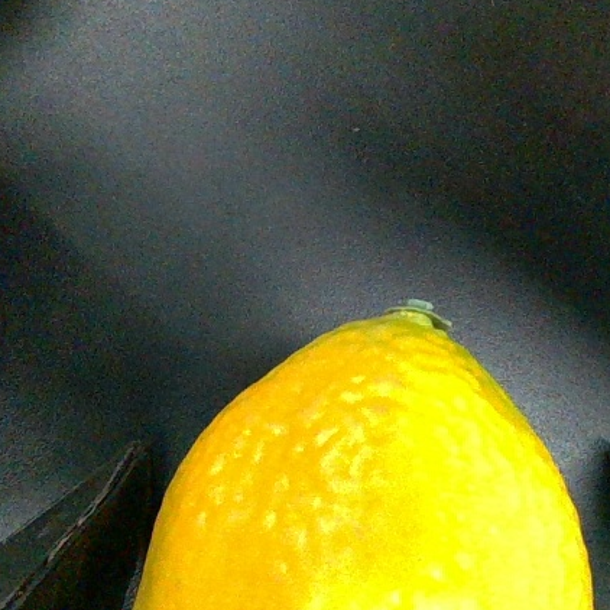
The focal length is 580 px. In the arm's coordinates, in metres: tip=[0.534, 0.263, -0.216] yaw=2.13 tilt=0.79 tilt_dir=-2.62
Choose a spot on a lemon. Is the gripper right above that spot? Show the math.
Lemon: pixel (369, 506)
Where the gripper would land: (376, 467)
Error right in the picture ≈ -0.006 m
Error up in the picture ≈ -0.006 m
Picture right, in the arm's axes = (cos(yaw), sin(yaw)) = (cos(2.13), sin(2.13)) = (-0.531, 0.848)
Picture up, in the arm's axes = (-sin(yaw), cos(yaw)) = (-0.848, -0.531)
Move = error right * picture right + error up * picture up = -0.006 * (-0.531, 0.848) + (-0.006) * (-0.848, -0.531) = (0.008, -0.002) m
New position = tip + move = (0.534, 0.263) + (0.008, -0.002) = (0.542, 0.261) m
Length of the move = sqrt(0.008^2 + (-0.002)^2) = 0.008 m
Lined up (within 0.02 m)? 0.008 < 0.02, so yes
